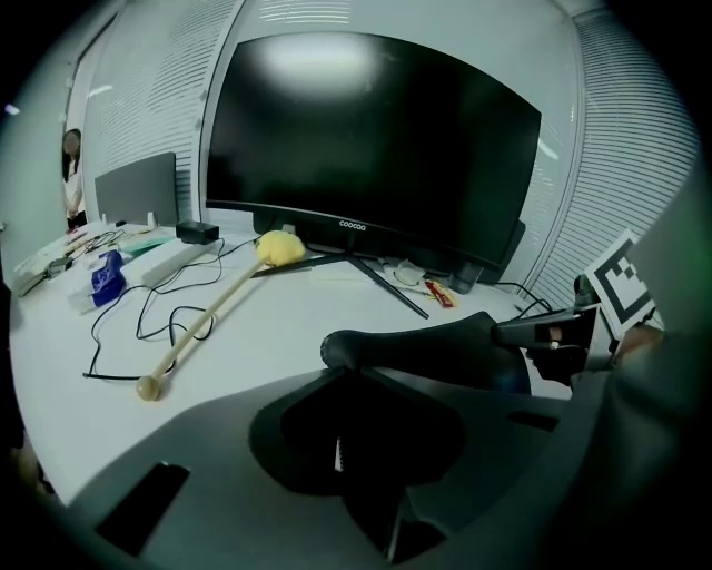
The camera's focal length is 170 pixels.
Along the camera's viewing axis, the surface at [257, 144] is 20.3 cm out.
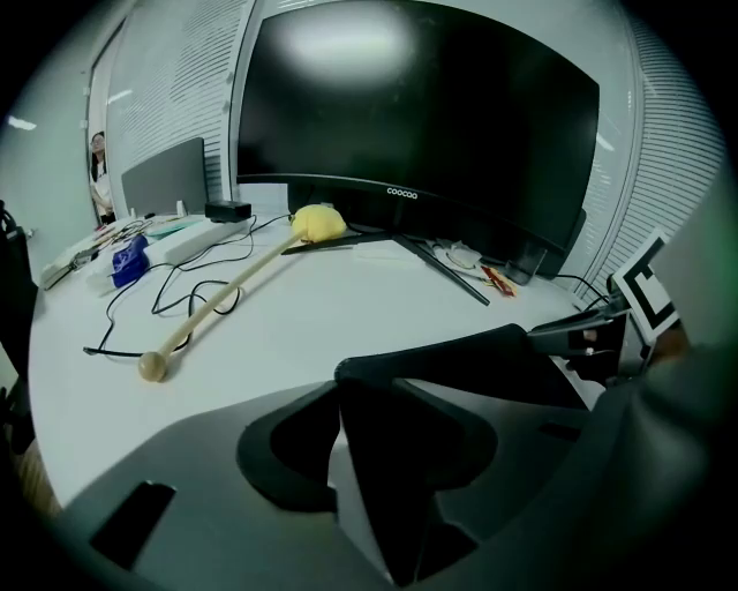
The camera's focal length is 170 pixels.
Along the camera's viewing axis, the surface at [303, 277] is 21.1 cm out.
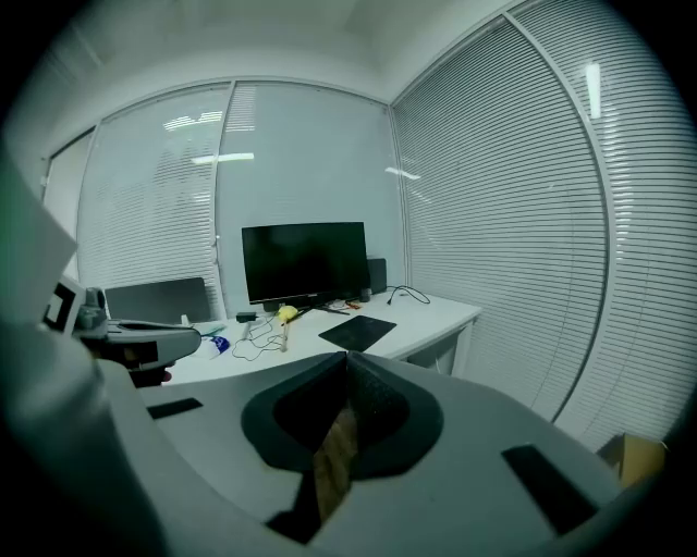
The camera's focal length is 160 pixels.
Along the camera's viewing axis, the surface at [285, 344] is 53.2 cm out.
